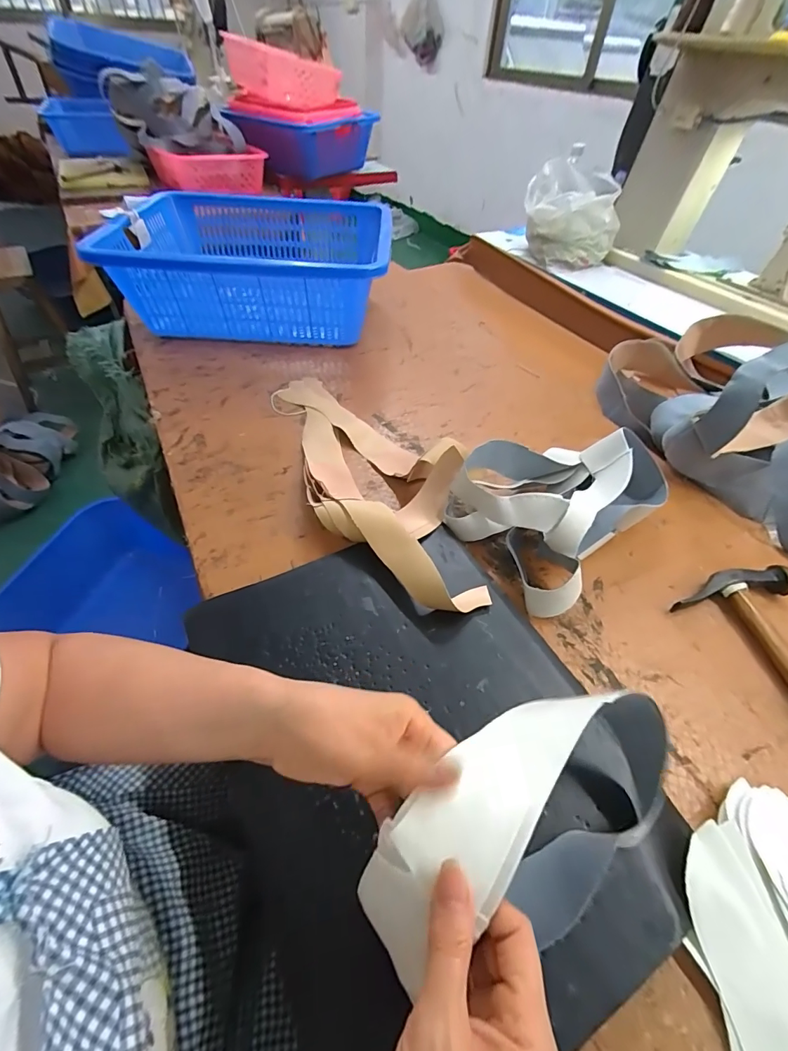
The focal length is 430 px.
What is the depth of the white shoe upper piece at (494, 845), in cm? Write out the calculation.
Endpoints: (640, 697), (392, 960)
Physical size ≈ 23.9 cm
Size in the image = sqrt((640 - 392)^2 + (960 - 697)^2) = 361 px
Distance = focal length * physical size / size in the image = 430 * 23.9 / 361 = 28.5 cm
